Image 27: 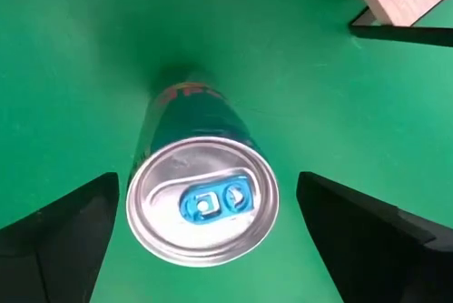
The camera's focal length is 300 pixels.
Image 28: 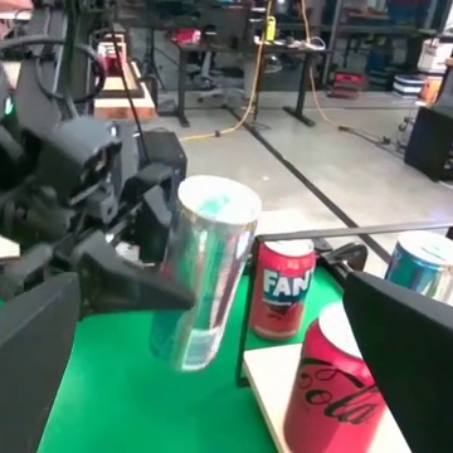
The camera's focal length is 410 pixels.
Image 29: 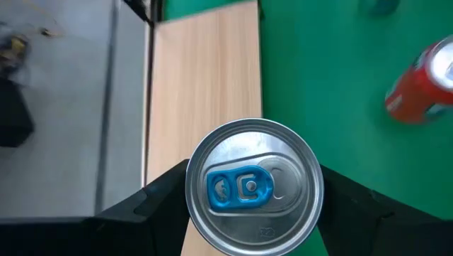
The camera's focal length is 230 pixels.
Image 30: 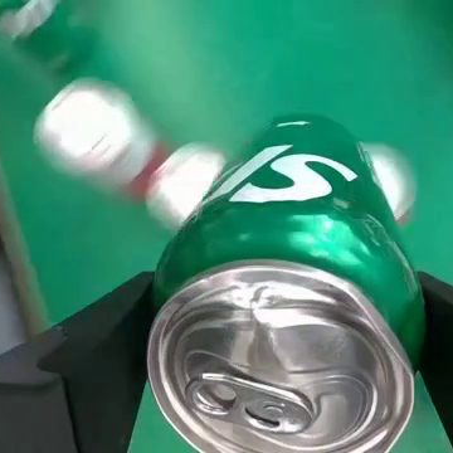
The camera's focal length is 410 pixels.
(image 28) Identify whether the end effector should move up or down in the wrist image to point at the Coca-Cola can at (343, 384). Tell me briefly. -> It's down.
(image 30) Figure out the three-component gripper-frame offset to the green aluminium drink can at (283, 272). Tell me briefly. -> About 4 mm to the left, 22 mm up and 30 mm back.
